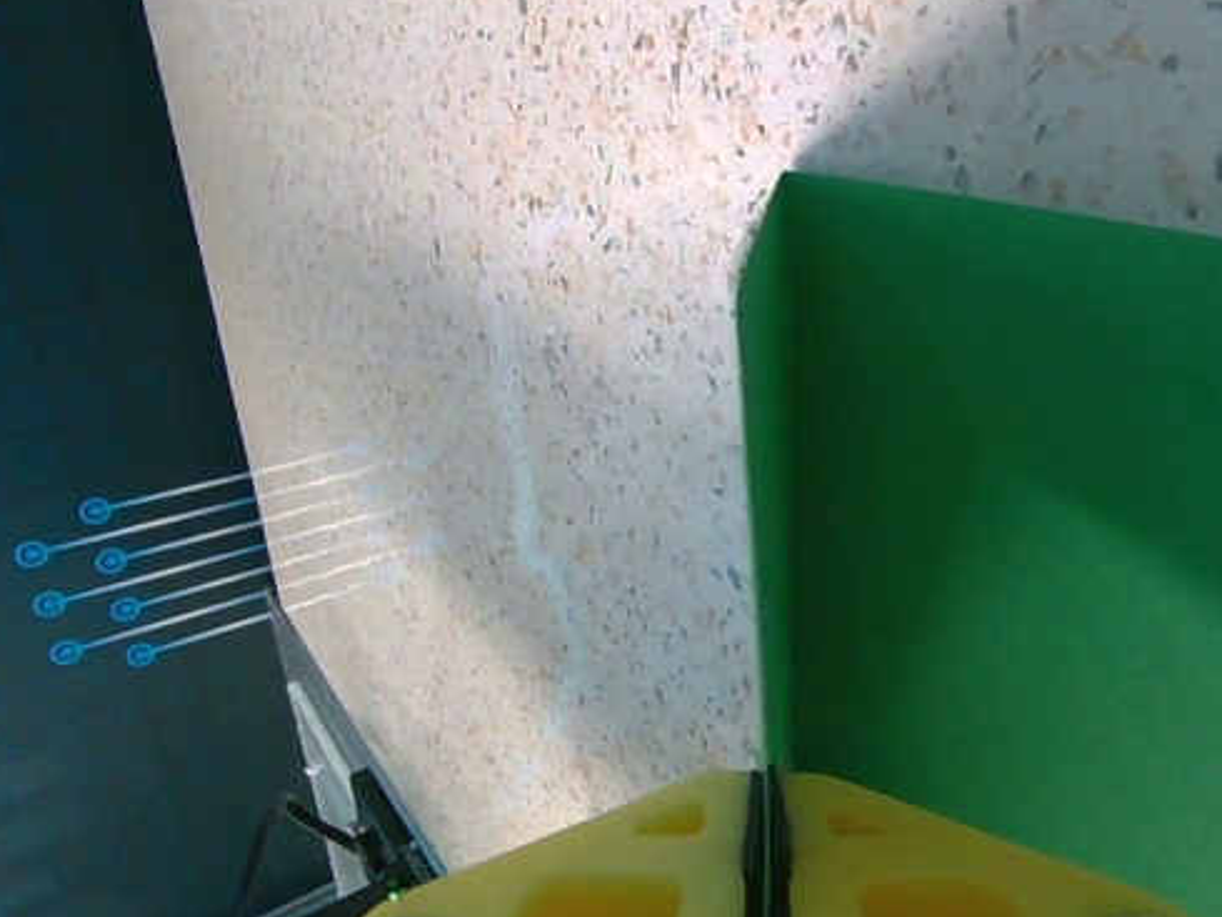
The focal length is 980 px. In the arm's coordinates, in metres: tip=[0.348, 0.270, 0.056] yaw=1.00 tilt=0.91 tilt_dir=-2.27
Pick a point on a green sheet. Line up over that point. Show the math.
Green sheet: at (1150, 525)
Where the gripper would land: (1054, 657)
Offset right in the image ≈ 0.010 m
Offset up in the image ≈ 0.022 m
Image right, in the arm's axes = (cos(yaw), sin(yaw)) = (cos(1.00), sin(1.00)) = (0.540, 0.841)
Image up, in the arm's axes = (-sin(yaw), cos(yaw)) = (-0.841, 0.540)
Move = offset right · image right + offset up · image up = 0.010 · (0.540, 0.841) + 0.022 · (-0.841, 0.540) = (-0.013, 0.020) m
Goal = tip + move = (0.348, 0.270) + (-0.013, 0.020) = (0.335, 0.290) m
Distance to move = √((-0.013)² + 0.020²) = 0.024 m
Lined up before moving (within 0.02 m)? 0.024 ≥ 0.02, so no
